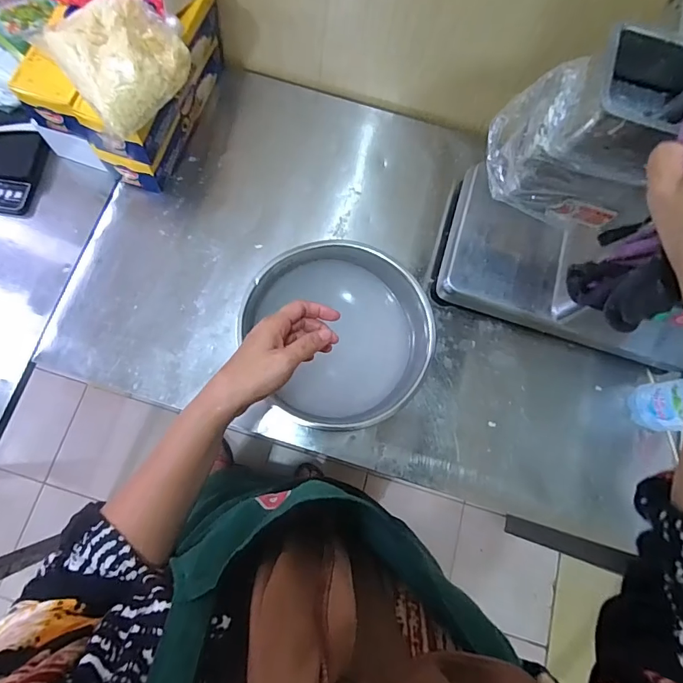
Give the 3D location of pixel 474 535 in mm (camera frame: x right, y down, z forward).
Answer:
(377, 555, 1333)

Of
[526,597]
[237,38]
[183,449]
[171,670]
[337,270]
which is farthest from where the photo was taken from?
[526,597]

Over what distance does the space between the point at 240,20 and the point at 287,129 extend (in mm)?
182

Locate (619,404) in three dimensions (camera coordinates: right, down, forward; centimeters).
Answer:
(41.5, 9.2, 70.2)

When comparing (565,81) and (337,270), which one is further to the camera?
(337,270)

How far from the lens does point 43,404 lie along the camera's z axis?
3.886ft

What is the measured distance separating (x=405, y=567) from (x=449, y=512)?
1087 millimetres

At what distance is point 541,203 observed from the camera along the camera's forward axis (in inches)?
20.23

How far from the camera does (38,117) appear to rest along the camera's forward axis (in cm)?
60.6

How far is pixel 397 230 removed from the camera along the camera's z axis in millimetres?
735

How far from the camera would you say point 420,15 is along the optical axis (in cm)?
62.1

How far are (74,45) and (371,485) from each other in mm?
1226

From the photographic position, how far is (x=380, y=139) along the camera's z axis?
2.486 feet

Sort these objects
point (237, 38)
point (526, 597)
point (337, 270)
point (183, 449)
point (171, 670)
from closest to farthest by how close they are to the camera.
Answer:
point (171, 670)
point (183, 449)
point (337, 270)
point (237, 38)
point (526, 597)

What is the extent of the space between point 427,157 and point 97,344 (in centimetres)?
61.4

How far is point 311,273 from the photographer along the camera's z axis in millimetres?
639

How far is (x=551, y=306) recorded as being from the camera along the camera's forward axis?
0.662m

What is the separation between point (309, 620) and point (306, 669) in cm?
2.3

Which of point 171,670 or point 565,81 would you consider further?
point 565,81

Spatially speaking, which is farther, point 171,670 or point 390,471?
point 390,471

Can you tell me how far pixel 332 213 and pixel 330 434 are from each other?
35.8 cm

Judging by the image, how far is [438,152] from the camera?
2.499 ft

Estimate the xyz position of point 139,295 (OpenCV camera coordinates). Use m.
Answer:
(-0.310, -0.071, 0.651)
